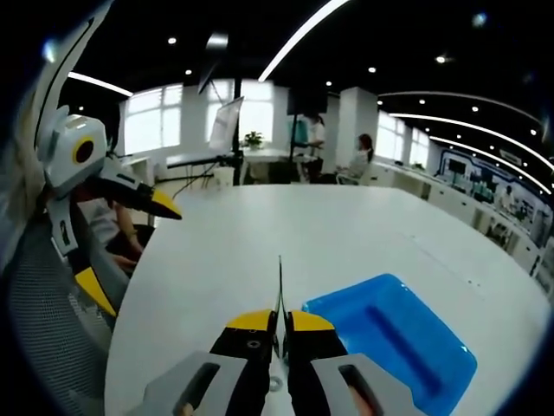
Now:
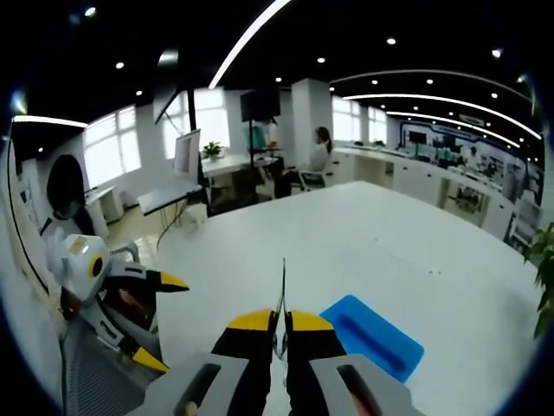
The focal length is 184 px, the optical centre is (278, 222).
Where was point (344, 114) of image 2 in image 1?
[389, 131]
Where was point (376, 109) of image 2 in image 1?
[421, 132]
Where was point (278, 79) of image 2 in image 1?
[328, 83]
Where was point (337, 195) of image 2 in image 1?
[373, 193]
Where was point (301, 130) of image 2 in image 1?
[345, 136]
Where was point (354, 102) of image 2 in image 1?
[399, 121]
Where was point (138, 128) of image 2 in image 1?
[183, 107]
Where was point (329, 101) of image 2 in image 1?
[375, 115]
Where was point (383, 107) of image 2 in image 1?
[427, 130]
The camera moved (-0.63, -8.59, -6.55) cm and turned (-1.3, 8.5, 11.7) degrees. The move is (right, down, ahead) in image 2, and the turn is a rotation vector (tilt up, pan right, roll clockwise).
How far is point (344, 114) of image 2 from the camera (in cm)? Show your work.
In image 1: (389, 131)
Lens distortion: too large to triangulate
Depth ≈ 473.8 cm
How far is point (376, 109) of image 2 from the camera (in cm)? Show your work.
In image 1: (421, 132)
Lens distortion: too large to triangulate
Depth ≈ 484.0 cm
